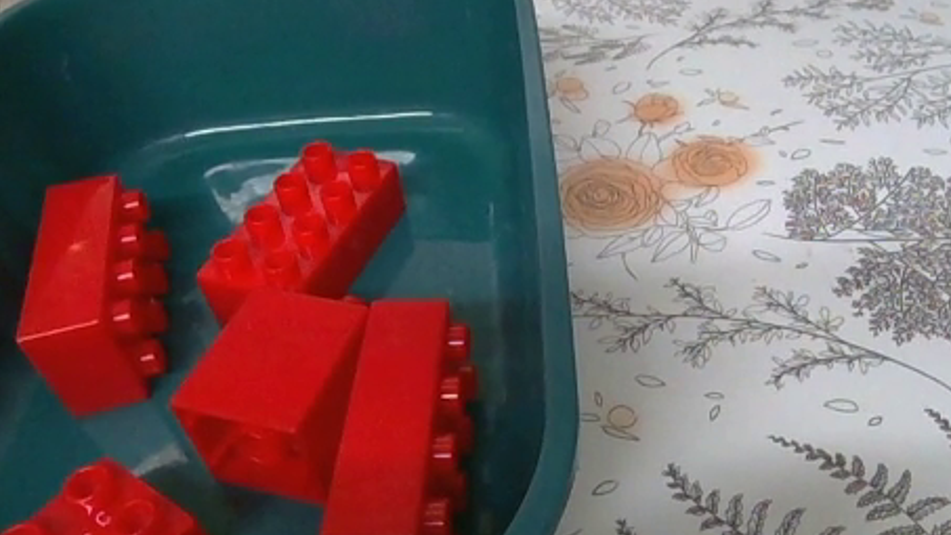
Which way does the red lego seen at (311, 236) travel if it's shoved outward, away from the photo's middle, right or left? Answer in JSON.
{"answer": "left"}
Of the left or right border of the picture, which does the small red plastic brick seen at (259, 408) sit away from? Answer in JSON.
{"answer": "right"}
